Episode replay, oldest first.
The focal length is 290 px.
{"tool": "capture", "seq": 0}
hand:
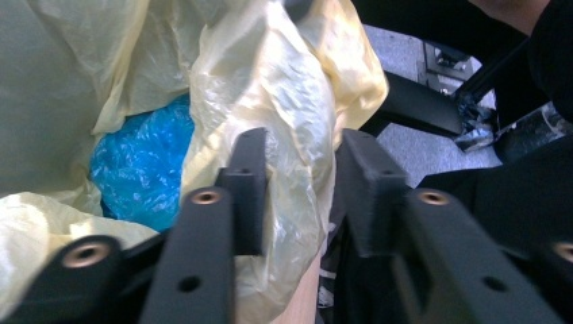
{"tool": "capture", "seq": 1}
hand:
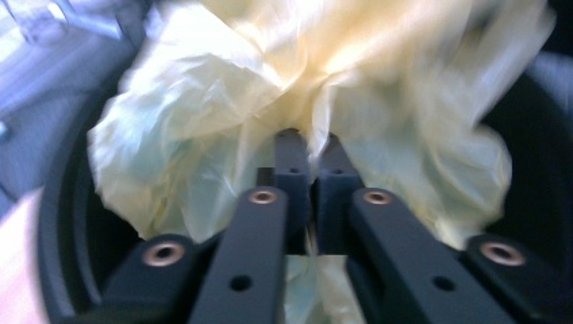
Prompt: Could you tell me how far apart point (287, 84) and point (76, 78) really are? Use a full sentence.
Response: Point (287, 84) and point (76, 78) are 174.7cm apart.

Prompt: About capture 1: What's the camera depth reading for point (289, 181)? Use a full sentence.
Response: Point (289, 181) lies at roughly 8.8cm from the camera.

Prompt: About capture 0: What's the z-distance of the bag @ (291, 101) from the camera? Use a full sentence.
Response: Measured from the camera, the bag @ (291, 101) is 11.1cm away.

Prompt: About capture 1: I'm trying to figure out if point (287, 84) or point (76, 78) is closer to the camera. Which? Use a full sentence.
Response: In the comparison between point (287, 84) and point (76, 78), the closer to the camera is point (287, 84).

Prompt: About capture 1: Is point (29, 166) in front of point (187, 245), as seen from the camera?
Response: No

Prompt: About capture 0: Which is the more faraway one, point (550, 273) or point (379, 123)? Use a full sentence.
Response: Of the pair point (550, 273) and point (379, 123), the one farther out is point (379, 123).

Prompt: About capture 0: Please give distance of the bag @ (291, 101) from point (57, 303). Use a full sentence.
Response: The straight-line distance between the bag @ (291, 101) and point (57, 303) is 8.7cm.

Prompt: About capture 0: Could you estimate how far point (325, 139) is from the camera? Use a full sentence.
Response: Point (325, 139) has a depth from the camera of 11.1cm.

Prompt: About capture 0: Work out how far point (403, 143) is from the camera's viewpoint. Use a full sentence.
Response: Point (403, 143) lies at roughly 124.2cm from the camera.

